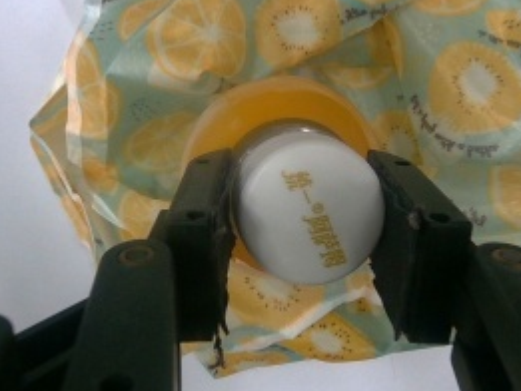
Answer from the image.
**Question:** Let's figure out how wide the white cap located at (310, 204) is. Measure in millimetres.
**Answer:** About 32mm.

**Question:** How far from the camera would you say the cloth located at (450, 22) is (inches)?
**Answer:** About 8.6in.

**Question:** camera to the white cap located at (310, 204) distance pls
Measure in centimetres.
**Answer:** About 9.1cm.

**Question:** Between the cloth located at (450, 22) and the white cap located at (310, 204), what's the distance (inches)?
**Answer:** About 6.8in.

